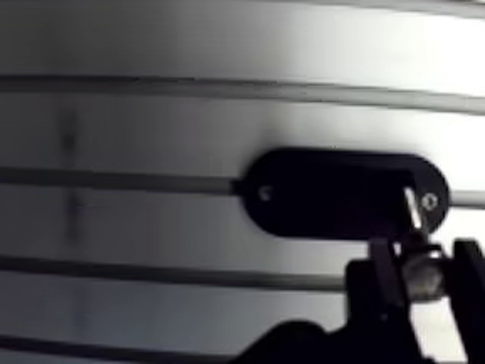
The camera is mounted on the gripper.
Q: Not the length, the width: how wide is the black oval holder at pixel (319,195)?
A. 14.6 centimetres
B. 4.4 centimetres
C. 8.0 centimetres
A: B.
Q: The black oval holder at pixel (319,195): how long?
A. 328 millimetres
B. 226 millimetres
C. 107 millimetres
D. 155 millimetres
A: C.
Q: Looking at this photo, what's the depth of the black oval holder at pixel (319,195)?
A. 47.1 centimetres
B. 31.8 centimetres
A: B.
